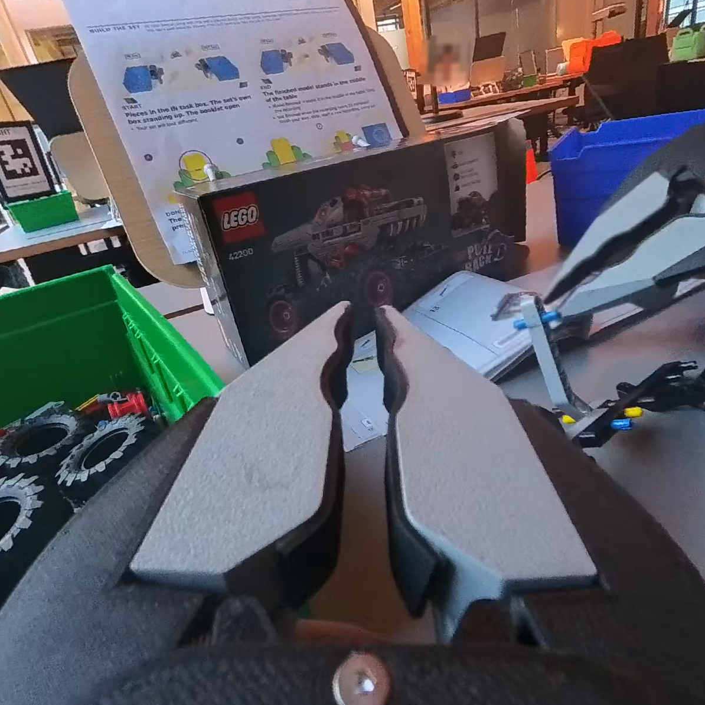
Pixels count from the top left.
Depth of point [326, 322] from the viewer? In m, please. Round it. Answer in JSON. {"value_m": 0.12}
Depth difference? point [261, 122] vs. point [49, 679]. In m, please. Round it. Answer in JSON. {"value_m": 0.42}
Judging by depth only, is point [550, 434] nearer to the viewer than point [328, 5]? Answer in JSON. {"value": true}
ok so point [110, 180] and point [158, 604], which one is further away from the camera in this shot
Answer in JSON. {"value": "point [110, 180]"}
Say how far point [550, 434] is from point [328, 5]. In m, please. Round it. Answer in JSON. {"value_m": 0.60}
